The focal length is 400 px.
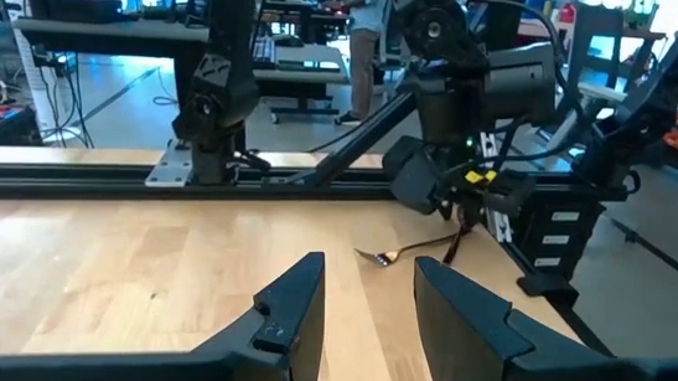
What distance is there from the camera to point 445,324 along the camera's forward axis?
0.09 m

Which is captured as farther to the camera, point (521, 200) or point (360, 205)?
point (360, 205)

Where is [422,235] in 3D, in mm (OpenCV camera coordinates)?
(105, 57, 505)

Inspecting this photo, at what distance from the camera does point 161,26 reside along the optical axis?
3.356ft

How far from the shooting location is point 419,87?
0.41 meters

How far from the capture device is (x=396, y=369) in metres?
0.32

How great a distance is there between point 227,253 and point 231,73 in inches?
8.19

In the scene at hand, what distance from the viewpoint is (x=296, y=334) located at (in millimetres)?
63

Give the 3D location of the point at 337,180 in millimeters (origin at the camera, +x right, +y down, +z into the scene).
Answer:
(-2, -14, 595)

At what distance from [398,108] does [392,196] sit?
133mm

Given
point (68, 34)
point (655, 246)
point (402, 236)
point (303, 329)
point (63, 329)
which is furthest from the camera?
point (655, 246)

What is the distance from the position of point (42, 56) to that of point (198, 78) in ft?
2.77

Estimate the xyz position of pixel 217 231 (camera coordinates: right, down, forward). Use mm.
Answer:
(-144, 49, 478)

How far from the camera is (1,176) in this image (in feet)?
1.76

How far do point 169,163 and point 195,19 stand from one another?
0.67 meters

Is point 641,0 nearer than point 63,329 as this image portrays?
No

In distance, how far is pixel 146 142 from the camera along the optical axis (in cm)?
270.7

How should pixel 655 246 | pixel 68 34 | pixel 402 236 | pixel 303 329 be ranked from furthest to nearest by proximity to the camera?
1. pixel 655 246
2. pixel 68 34
3. pixel 402 236
4. pixel 303 329

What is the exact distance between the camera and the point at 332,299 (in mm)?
386

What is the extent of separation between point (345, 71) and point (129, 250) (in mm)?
809

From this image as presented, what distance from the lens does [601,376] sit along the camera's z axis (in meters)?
0.04

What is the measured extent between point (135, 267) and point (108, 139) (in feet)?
8.81

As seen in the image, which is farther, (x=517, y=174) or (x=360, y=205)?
(x=360, y=205)
